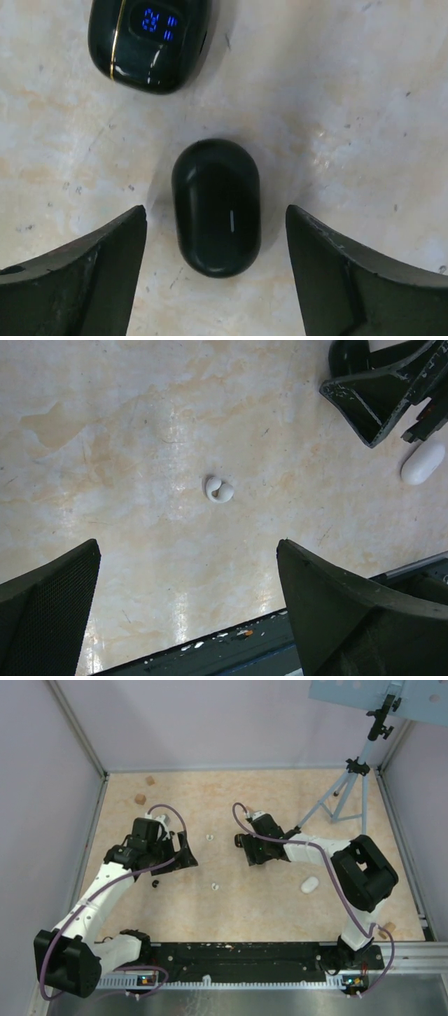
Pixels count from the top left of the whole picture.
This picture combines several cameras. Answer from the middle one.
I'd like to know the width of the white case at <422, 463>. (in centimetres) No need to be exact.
4 cm, roughly.

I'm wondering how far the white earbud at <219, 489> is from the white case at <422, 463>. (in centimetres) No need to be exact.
Roughly 30 cm.

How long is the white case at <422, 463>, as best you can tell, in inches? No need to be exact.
around 3 in

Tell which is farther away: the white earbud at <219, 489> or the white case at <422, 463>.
I think the white case.

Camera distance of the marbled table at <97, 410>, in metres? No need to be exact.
Looks like 0.23 m.

